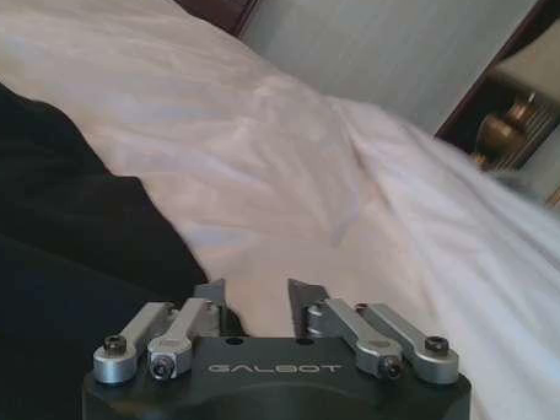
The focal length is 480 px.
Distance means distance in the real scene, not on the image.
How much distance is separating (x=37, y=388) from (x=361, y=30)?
3.311m

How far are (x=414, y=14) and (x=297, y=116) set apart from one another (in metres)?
2.686

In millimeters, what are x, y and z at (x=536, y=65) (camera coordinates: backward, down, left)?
(-2015, -589, -1037)

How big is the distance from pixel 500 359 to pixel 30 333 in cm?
34.4

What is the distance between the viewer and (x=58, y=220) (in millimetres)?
267

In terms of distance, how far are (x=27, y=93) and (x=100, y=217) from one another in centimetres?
17.1

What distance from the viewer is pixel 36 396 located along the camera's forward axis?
186 mm

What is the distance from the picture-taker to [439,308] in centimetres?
50.0

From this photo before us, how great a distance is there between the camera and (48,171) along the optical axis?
0.303m

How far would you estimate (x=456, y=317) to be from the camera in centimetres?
46.6

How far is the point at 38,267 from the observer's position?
0.222m

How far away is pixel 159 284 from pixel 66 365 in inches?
3.12

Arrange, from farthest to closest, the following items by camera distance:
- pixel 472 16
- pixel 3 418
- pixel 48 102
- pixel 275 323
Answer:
pixel 472 16 > pixel 48 102 > pixel 275 323 > pixel 3 418

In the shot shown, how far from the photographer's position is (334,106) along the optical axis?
134.1 centimetres

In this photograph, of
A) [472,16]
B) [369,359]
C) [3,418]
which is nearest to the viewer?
[369,359]

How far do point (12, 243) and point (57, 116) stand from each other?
0.155 metres

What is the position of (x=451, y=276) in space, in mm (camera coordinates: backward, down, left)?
(-509, 67, -173)

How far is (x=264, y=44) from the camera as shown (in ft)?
10.592

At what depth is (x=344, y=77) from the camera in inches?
130.08

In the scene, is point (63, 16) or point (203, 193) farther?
point (63, 16)

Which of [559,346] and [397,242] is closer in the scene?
[559,346]

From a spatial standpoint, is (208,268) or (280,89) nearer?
(208,268)

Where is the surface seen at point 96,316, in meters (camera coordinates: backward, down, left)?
(-0.222, 0.050, 0.086)
